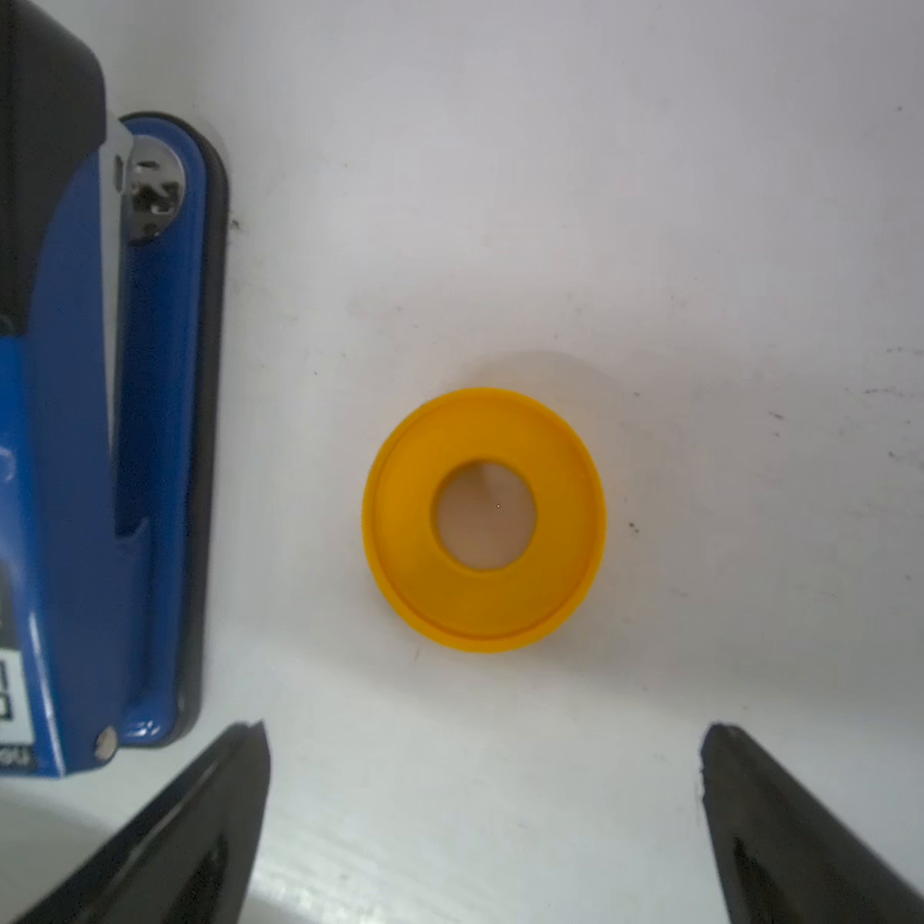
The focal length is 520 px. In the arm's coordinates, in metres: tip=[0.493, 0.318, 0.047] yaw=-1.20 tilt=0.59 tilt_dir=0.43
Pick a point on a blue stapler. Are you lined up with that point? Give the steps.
Blue stapler: pixel (50, 480)
Going straight down, the gripper lands at: (480, 690)
Error right in the picture ≈ -0.081 m
Error up in the picture ≈ 0.045 m
Picture right, in the arm's axes = (cos(yaw), sin(yaw)) = (cos(-1.20), sin(-1.20)) = (0.362, -0.932)
Picture up, in the arm's axes = (-sin(yaw), cos(yaw)) = (0.932, 0.362)
Move = error right * picture right + error up * picture up = -0.081 * (0.362, -0.932) + 0.045 * (0.932, 0.362) = (0.013, 0.092) m
Goal = tip + move = (0.493, 0.318) + (0.013, 0.092) = (0.506, 0.410) m
Distance to move = sqrt(0.013^2 + 0.092^2) = 0.093 m
Lined up (within 0.02 m)? 0.093 >= 0.02, so no
